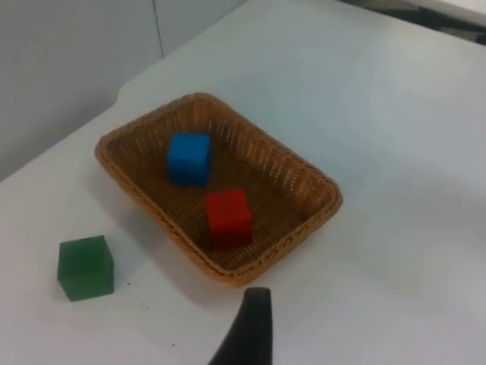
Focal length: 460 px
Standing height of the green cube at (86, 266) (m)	0.051
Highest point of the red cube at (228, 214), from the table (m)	0.063
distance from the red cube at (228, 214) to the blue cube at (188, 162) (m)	0.105
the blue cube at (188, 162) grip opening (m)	0.055
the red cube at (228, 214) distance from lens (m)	0.537
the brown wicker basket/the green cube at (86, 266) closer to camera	green cube
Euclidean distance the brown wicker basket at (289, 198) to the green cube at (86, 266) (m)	0.265
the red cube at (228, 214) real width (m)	0.049
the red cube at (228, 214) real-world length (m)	0.070
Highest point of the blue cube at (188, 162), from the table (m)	0.065
